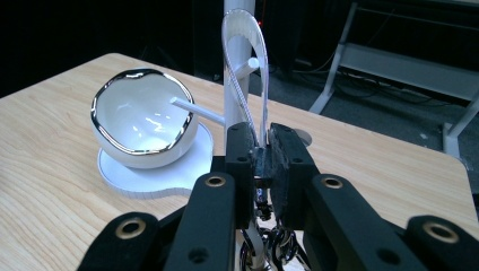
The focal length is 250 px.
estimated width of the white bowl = 0.125 m
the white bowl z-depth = 0.366 m
